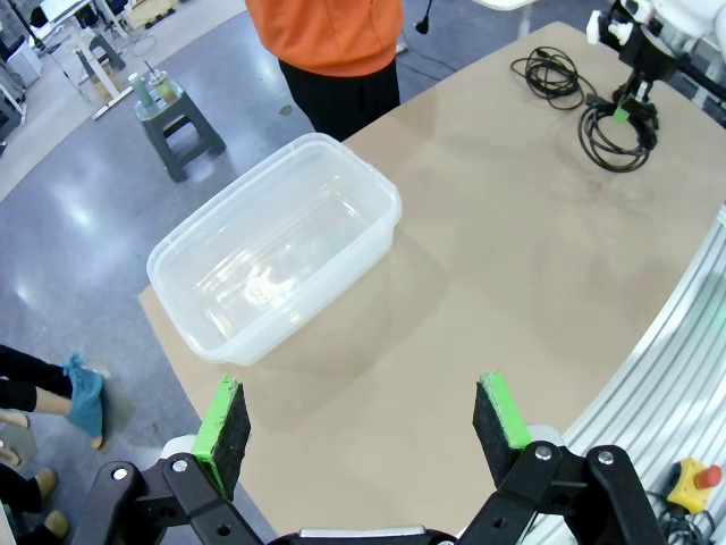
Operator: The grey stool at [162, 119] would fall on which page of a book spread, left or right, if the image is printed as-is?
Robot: Left.
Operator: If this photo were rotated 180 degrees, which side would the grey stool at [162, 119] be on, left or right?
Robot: Right.
